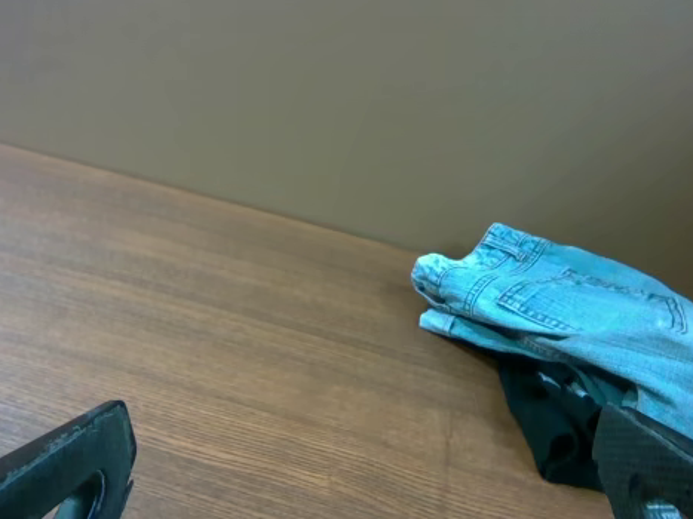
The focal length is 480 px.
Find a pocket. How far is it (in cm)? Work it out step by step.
Pixel: (573, 303)
Endpoints: (502, 296), (681, 308)
Size in pixels = √((681 − 502)² + (308 − 296)²) = 179 px
Actual size ≈ 15.3 cm
Distance = focal length × actual size ÷ size in pixels = 480 × 15.3 ÷ 179 = 41.0 cm
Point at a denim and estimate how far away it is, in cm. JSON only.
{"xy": [533, 298], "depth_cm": 41.0}
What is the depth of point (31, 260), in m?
0.42
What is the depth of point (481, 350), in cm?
46.3
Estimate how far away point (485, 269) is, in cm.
49.3
